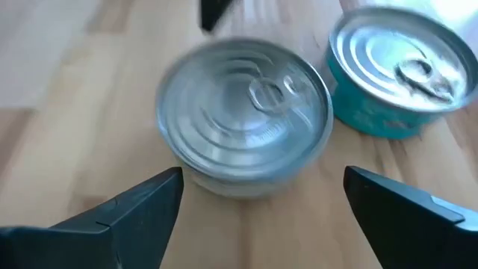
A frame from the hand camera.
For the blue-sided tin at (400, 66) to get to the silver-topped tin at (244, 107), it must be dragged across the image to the left.
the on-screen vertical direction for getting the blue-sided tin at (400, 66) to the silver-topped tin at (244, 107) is down
